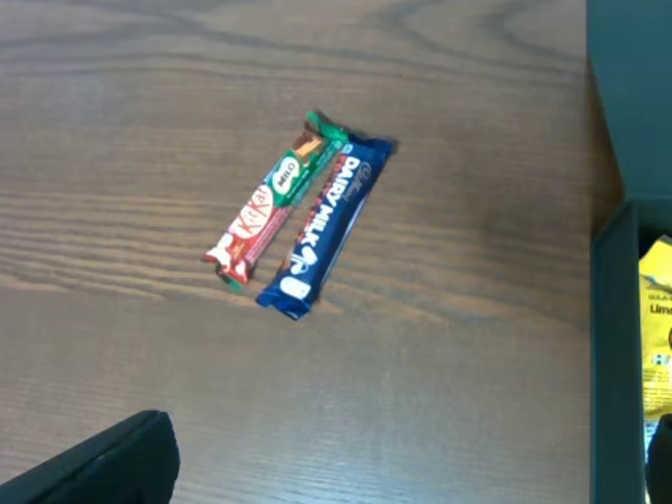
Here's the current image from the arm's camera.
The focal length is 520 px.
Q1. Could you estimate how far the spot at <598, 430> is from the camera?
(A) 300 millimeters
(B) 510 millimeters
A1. (A)

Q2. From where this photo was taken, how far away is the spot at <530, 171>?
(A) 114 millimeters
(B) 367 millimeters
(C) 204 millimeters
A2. (B)

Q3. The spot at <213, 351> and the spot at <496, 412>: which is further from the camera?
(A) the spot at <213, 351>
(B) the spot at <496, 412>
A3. (A)

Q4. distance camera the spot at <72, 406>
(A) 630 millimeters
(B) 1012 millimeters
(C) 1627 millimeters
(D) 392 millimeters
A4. (D)

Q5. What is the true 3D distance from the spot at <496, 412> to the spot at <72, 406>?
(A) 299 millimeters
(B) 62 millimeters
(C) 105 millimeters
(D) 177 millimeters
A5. (A)

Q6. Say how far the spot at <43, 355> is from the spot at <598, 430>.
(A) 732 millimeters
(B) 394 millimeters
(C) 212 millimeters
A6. (B)

